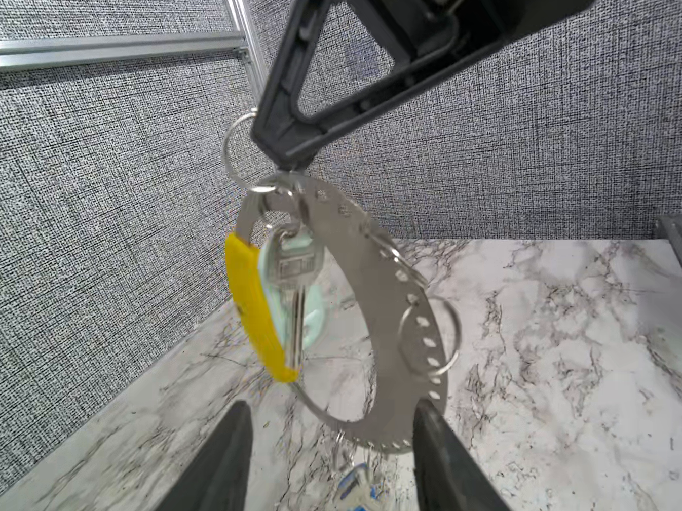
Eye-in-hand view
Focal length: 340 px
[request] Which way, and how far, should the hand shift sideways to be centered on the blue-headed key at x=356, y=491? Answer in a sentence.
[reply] Seen from the wrist camera, the blue-headed key at x=356, y=491 is offset from the fingertips by 1.1 in to the right.
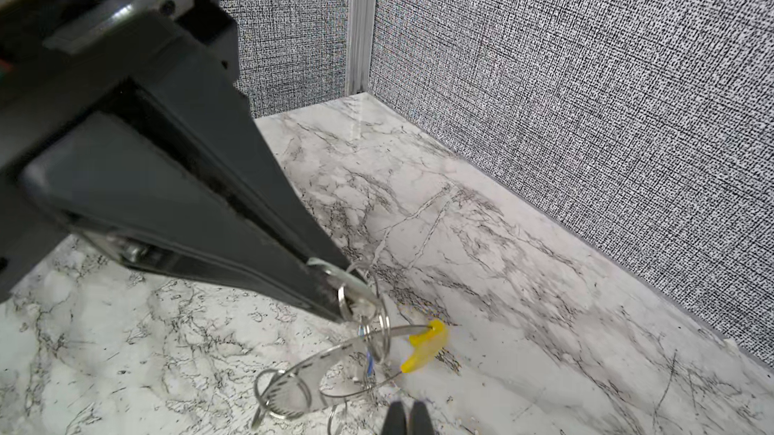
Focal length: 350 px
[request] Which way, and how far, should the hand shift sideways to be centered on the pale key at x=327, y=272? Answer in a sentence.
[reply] Seen from the wrist camera, the pale key at x=327, y=272 is offset from the fingertips by 0.9 in to the left.
